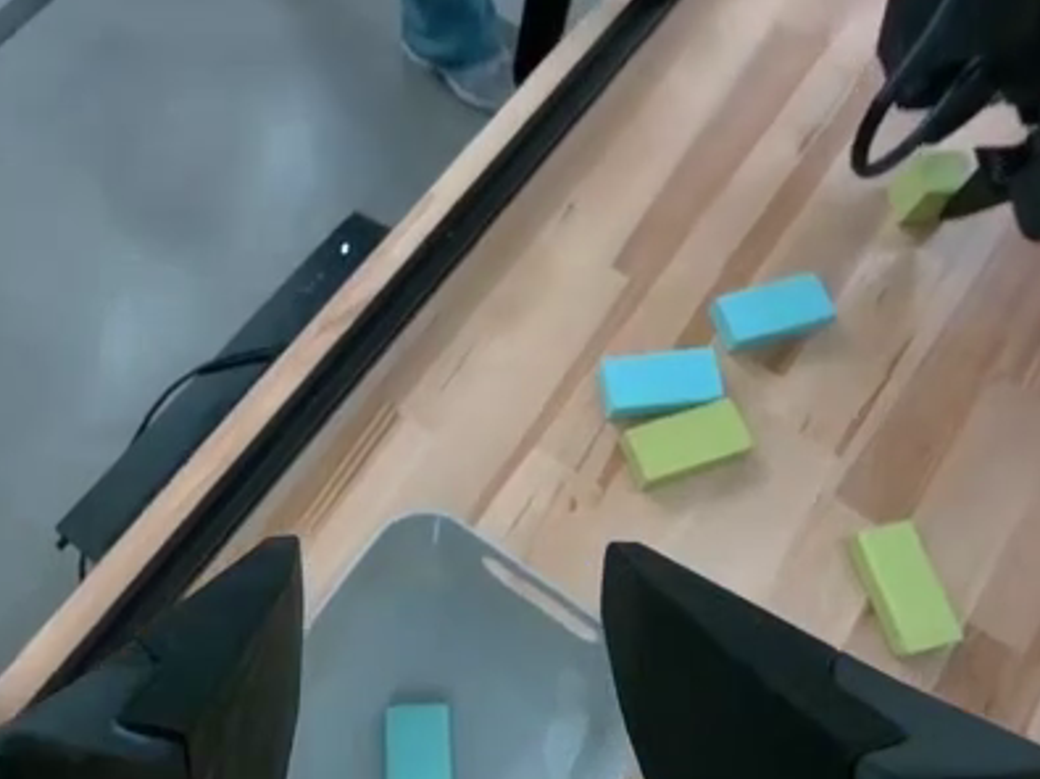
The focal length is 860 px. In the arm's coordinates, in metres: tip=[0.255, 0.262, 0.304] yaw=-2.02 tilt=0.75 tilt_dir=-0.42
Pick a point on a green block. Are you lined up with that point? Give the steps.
Green block: at (888, 556)
Going straight down, the gripper lands at: (448, 737)
Error right in the picture: about 0.220 m
Error up in the picture: about 0.083 m
Picture right, in the arm's axes = (cos(yaw), sin(yaw)) = (cos(-2.02), sin(-2.02)) = (-0.434, -0.901)
Picture up, in the arm's axes = (-sin(yaw), cos(yaw)) = (0.901, -0.434)
Move = error right * picture right + error up * picture up = 0.220 * (-0.434, -0.901) + 0.083 * (0.901, -0.434) = (-0.021, -0.234) m
Target = tip + move = (0.255, 0.262) + (-0.021, -0.234) = (0.234, 0.028) m
Distance to move = sqrt((-0.021)^2 + (-0.234)^2) = 0.235 m
Lined up (within 0.02 m)? 0.235 >= 0.02, so no
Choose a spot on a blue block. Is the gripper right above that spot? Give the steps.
Blue block: at (759, 314)
Going straight down, the gripper lands at: (448, 737)
Error right in the picture: about 0.176 m
Error up in the picture: about 0.218 m
Picture right, in the arm's axes = (cos(yaw), sin(yaw)) = (cos(-2.02), sin(-2.02)) = (-0.434, -0.901)
Picture up, in the arm's axes = (-sin(yaw), cos(yaw)) = (0.901, -0.434)
Move = error right * picture right + error up * picture up = 0.176 * (-0.434, -0.901) + 0.218 * (0.901, -0.434) = (0.120, -0.253) m
Target = tip + move = (0.255, 0.262) + (0.120, -0.253) = (0.375, 0.009) m
Distance to move = sqrt(0.120^2 + (-0.253)^2) = 0.280 m
Lined up (within 0.02 m)? 0.280 >= 0.02, so no
